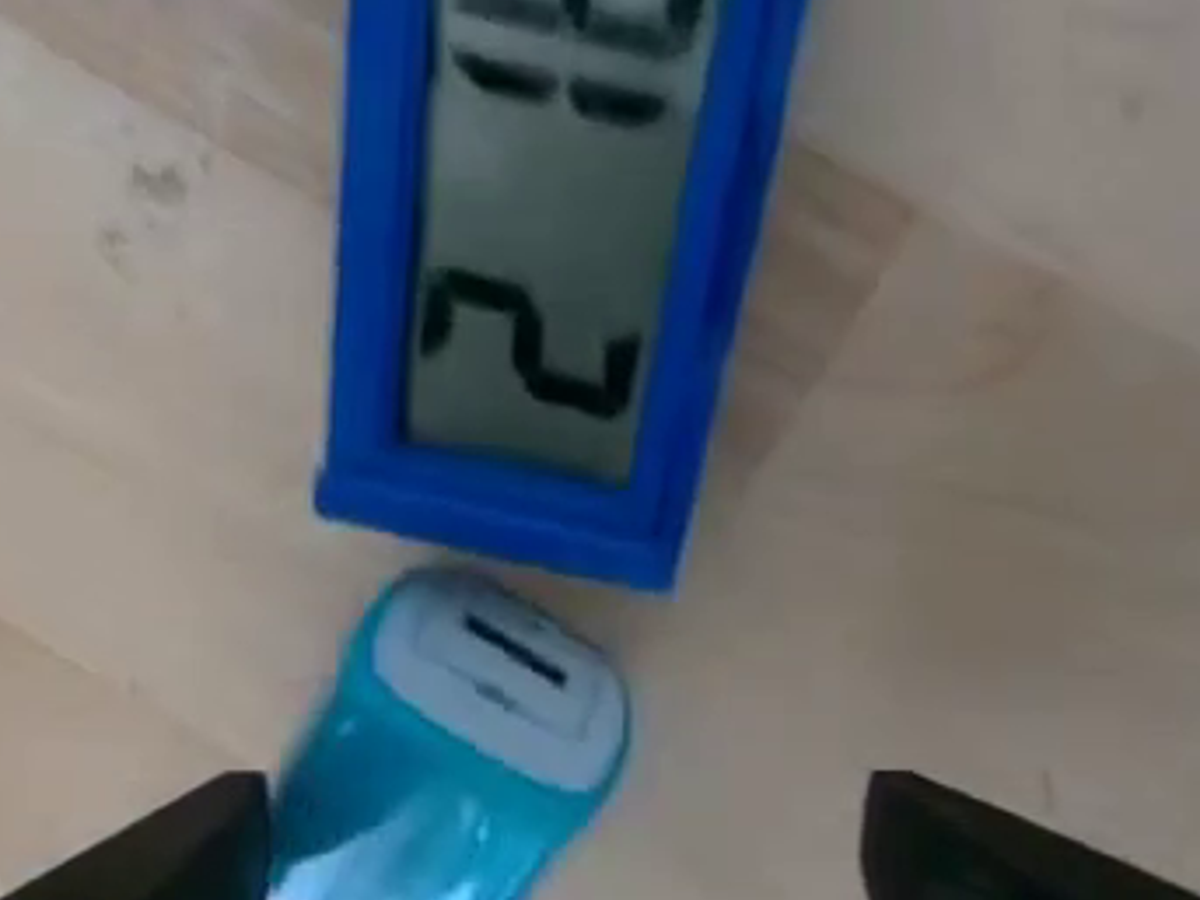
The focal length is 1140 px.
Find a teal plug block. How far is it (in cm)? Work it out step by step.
Location: (449, 789)
Edges: (316, 716), (543, 868)
Apparent size = sqrt((543 - 316)^2 + (868 - 716)^2) = 273 px
Actual size ≈ 2.6 cm
Distance = focal length * actual size / apparent size = 1140 * 2.6 / 273 = 10.9 cm
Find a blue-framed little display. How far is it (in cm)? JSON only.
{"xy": [561, 246], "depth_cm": 9.5}
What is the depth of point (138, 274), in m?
0.123
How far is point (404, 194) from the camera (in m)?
0.096
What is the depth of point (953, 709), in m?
0.118
